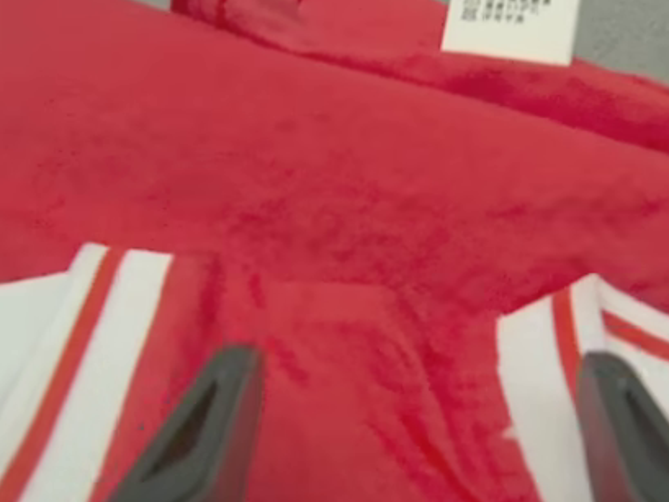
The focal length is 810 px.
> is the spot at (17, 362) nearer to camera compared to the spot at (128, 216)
yes
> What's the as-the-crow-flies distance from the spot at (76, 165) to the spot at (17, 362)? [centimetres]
Straight-line distance, the spot at (76, 165) to the spot at (17, 362): 5.2 centimetres.
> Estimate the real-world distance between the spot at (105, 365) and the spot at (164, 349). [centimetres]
The distance separating the spot at (105, 365) and the spot at (164, 349) is roughly 1.0 centimetres.
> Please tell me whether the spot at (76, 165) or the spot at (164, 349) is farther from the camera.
Seen from the camera, of the spot at (76, 165) and the spot at (164, 349) the further one is the spot at (76, 165).
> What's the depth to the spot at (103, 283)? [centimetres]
The distance from the camera to the spot at (103, 283) is 15.0 centimetres.
